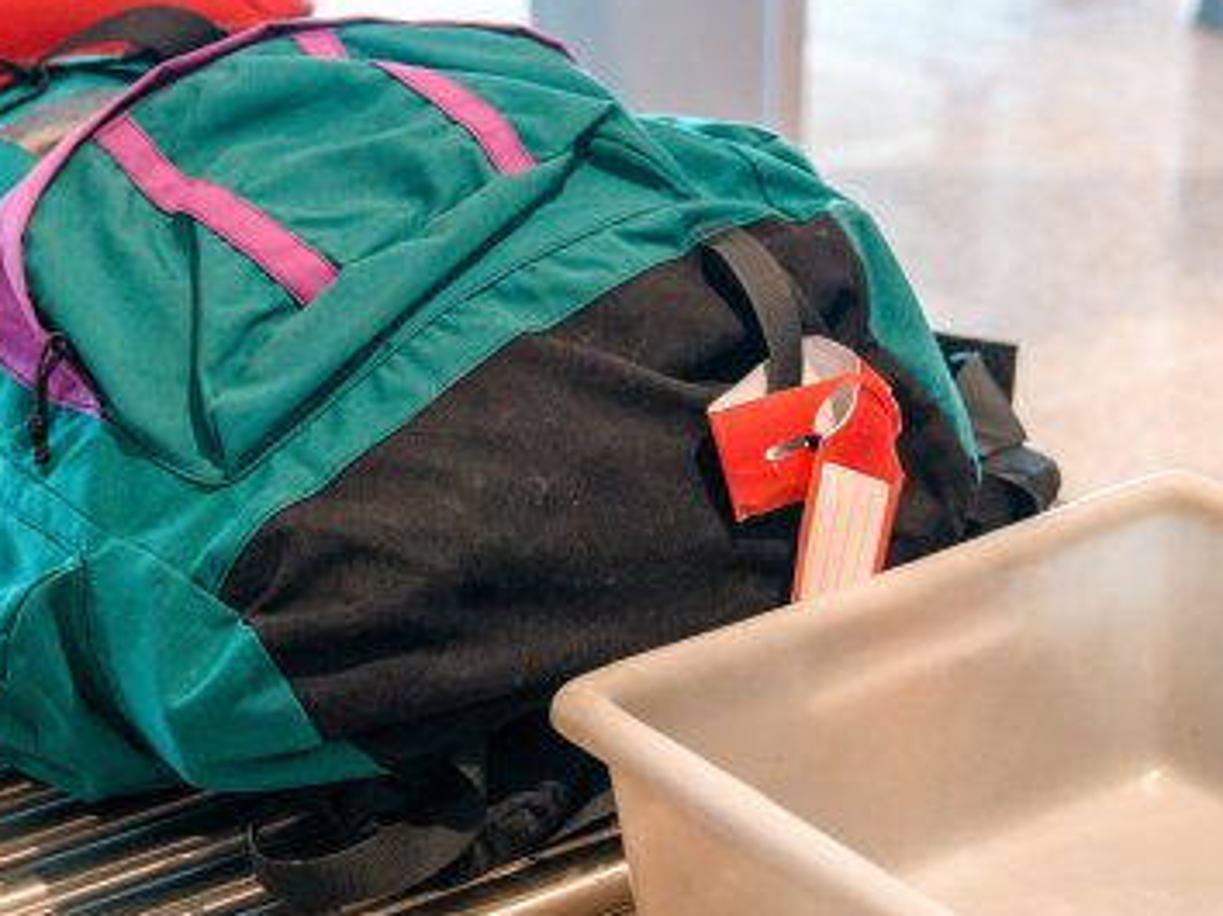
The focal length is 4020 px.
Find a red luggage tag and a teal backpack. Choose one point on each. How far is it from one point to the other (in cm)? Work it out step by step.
Red luggage tag: pixel (817, 461), depth ≈ 164.2 cm
Teal backpack: pixel (323, 419), depth ≈ 161.0 cm
Gap in the image plane ≈ 20.2 cm
Depth gap = 164.2 - 161.0 = 3.2 cm
Total distance = sqrt(gap in the image plane^2 + depth gap^2) = sqrt(20.2^2 + 3.2^2) = 20.5 cm
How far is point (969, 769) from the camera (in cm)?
165.8
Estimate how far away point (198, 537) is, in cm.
159.8
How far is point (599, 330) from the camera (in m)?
1.649
